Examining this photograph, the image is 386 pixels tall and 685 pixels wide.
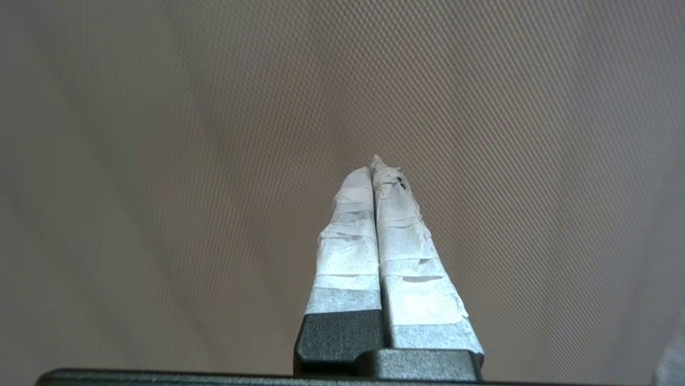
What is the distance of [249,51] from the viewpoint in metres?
0.169

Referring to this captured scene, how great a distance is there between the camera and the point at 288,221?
21.9 cm
